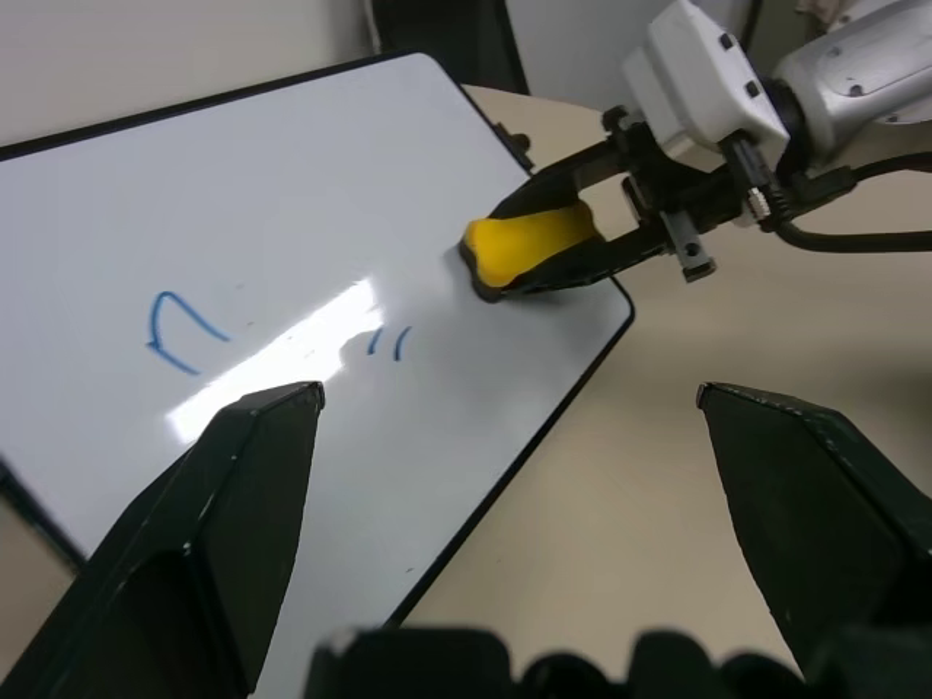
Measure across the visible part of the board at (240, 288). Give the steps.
Real size ≈ 18.8 cm
Edges: (107, 124), (452, 549)
Apparent size = √((452 - 107)² + (549 - 124)²) = 547 px
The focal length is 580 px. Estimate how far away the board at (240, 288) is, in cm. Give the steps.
Distance = focal length × real size / apparent size = 580 × 18.8 / 547 = 19.9 cm
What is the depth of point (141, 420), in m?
0.17
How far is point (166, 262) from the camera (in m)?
0.18
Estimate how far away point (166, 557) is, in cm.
5.8
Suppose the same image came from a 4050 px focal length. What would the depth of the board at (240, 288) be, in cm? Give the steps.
Distance = focal length × real size / apparent size = 4050 × 18.8 / 547 = 139.2 cm
